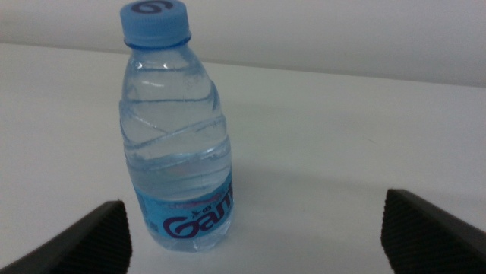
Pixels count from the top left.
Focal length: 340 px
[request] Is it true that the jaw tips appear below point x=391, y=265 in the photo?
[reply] No.
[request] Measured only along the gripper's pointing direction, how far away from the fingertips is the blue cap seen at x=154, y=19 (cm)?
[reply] 6.2 centimeters.
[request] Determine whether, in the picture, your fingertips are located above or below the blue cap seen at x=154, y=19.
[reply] Below.
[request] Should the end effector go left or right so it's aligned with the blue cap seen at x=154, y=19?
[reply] Left.
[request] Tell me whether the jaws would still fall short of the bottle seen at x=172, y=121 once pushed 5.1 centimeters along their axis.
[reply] Yes.
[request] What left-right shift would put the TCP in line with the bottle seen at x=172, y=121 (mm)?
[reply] Left: 43 millimeters.
